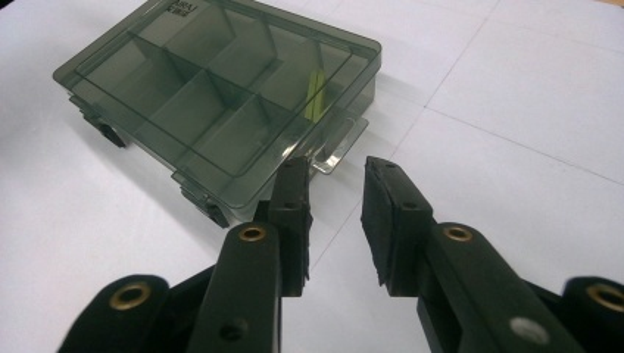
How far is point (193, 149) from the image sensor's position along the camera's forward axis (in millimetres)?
175

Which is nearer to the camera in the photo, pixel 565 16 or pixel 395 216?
pixel 395 216

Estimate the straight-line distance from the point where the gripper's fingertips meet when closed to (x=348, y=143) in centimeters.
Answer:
7.0

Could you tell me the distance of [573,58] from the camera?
8.63 inches

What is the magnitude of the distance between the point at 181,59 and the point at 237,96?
0.054m

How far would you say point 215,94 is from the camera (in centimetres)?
23.2

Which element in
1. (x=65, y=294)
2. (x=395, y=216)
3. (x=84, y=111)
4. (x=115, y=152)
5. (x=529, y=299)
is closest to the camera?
(x=529, y=299)

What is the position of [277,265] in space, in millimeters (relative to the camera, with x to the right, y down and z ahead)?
(-7, 17, 62)

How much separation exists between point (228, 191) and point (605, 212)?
0.196 m

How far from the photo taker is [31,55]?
34.1 cm

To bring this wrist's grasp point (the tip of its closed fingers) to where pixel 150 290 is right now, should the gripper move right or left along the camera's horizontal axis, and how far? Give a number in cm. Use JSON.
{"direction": "left", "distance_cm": 3.8}

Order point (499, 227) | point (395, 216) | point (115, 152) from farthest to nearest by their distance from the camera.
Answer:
point (115, 152)
point (499, 227)
point (395, 216)

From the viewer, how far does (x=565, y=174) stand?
181 mm

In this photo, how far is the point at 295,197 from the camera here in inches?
3.12

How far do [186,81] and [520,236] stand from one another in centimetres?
25.6

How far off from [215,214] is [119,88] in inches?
4.77

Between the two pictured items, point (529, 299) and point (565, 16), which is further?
point (565, 16)

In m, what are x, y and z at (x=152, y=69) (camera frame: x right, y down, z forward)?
(-0.118, -0.079, 0.236)

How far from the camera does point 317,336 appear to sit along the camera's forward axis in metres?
0.163

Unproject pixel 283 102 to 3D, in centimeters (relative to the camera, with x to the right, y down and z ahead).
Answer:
(-1.8, -4.8, 20.7)

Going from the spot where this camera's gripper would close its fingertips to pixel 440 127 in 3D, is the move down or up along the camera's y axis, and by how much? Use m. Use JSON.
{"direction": "up", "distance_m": 0.039}

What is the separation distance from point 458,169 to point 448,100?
2.17 inches

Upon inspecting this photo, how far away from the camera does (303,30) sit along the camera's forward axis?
0.219 metres

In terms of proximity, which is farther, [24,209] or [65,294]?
[24,209]

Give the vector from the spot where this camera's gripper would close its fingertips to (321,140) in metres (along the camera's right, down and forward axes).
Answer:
(-0.003, -0.027, 0.066)

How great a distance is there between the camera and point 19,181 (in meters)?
0.254

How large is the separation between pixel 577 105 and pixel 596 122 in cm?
1.6
